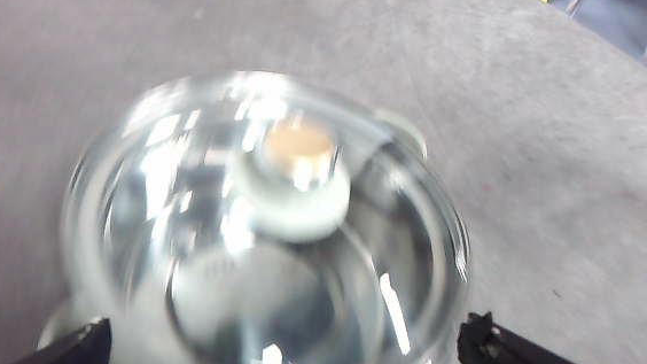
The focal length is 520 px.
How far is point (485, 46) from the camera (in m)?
0.776
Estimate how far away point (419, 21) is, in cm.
78.9
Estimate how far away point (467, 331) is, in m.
0.135
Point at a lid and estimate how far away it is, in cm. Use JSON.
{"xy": [294, 295], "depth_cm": 42.4}
